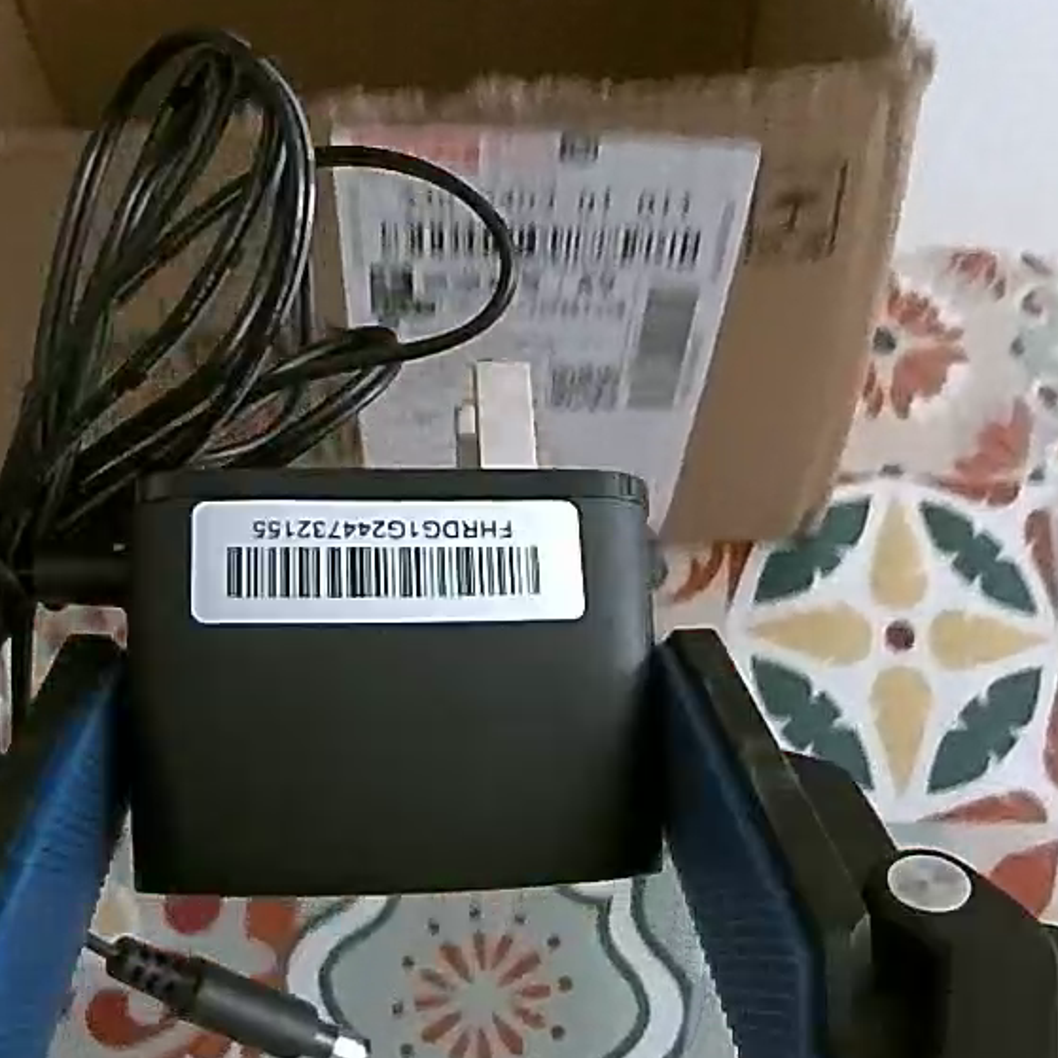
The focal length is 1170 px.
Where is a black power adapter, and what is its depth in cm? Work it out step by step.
Pixel: (390, 684)
Endpoints: (127, 682), (646, 682)
Apparent span = 646 − 127 = 519 px
Actual span ≈ 4.9 cm
Distance = focal length × actual span / apparent span = 1170 × 4.9 / 519 = 11.0 cm
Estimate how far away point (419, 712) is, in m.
0.104
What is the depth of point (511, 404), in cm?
13.4
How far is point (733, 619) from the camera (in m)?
0.285
